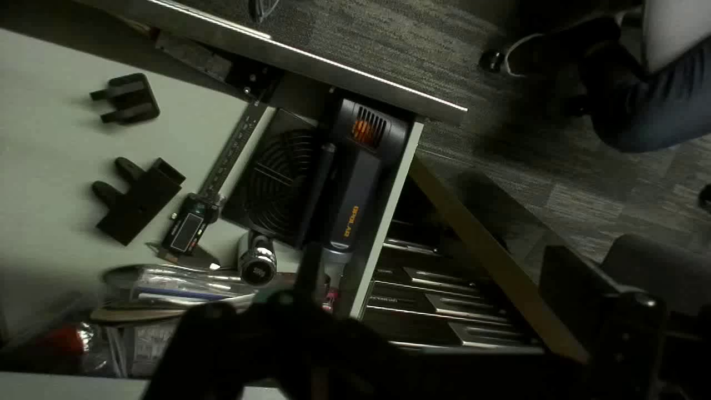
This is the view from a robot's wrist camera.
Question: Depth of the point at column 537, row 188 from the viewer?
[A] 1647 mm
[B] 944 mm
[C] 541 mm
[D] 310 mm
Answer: [A] 1647 mm

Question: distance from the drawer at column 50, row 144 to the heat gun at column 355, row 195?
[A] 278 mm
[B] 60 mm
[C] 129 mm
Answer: [A] 278 mm

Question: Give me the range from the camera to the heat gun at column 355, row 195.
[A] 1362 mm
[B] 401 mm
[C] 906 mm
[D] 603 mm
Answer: [B] 401 mm

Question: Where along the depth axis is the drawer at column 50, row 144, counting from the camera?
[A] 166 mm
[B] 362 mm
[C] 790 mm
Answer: [B] 362 mm

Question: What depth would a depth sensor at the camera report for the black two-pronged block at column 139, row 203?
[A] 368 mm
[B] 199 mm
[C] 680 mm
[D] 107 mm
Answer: [A] 368 mm

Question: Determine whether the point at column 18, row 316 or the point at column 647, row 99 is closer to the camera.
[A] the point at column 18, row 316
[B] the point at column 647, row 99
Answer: [A] the point at column 18, row 316

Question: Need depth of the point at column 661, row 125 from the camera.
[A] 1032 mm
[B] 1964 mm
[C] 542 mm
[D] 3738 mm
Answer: [A] 1032 mm

